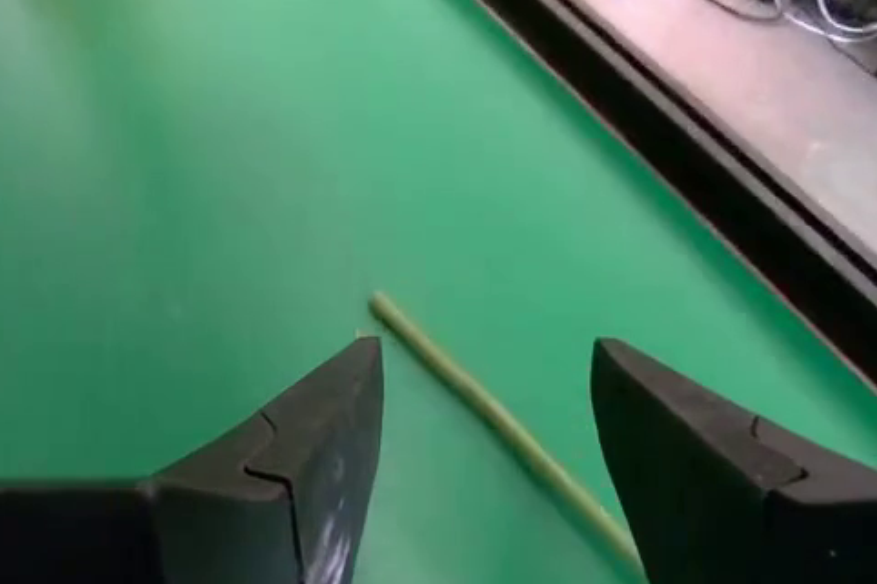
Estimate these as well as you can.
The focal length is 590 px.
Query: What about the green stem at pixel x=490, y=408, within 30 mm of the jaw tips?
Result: nope
